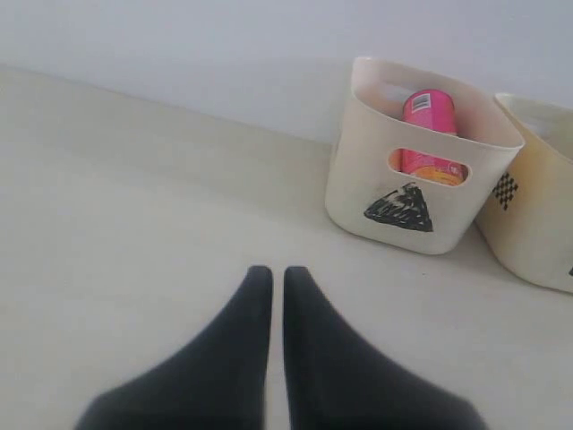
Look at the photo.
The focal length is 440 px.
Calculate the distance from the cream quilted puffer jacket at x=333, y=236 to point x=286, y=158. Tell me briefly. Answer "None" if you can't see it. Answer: None
triangle bin visible? Yes or no? Answer: Yes
